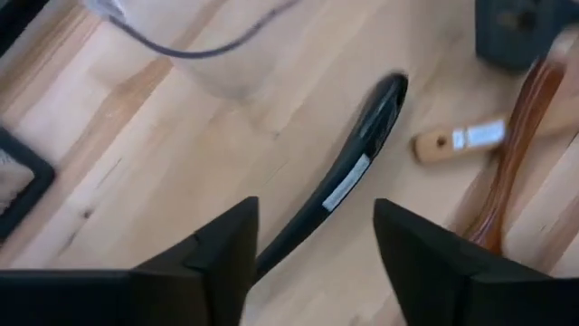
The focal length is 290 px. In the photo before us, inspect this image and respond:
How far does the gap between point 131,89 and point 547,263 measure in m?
0.336

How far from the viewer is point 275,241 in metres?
0.196

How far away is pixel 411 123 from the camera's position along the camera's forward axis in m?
0.218

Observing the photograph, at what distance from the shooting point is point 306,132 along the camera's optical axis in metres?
0.214

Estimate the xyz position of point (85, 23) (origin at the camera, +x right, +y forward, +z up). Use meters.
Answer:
(-0.146, 0.206, 0.101)

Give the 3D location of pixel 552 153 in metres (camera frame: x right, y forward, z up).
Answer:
(0.201, 0.223, 0.009)

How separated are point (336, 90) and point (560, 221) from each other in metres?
0.200

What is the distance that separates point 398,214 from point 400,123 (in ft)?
0.471

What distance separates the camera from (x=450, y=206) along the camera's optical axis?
218 millimetres

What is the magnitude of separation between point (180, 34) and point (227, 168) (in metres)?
0.102

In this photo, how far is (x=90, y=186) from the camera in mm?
205

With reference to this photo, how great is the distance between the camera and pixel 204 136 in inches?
8.26

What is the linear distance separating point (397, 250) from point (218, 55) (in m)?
0.183

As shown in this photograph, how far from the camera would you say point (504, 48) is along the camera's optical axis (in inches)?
7.39

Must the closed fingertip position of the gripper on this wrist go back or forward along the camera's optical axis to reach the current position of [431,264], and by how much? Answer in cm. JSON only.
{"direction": "back", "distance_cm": 3.9}

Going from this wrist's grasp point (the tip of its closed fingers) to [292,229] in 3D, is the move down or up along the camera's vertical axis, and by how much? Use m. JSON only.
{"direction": "down", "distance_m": 0.023}

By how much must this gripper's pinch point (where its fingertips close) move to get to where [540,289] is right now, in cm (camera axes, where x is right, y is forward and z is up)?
(2.7, -6.6, 0.1)

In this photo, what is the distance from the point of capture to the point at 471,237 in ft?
0.678

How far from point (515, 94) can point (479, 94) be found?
26 mm

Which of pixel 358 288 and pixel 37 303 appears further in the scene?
pixel 358 288

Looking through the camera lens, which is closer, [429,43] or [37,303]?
[37,303]

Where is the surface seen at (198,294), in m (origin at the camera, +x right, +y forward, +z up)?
(-0.018, 0.056, -0.025)

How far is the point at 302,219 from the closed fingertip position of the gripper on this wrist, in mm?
83

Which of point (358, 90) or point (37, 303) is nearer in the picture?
point (37, 303)

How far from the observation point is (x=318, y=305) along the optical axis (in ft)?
0.694
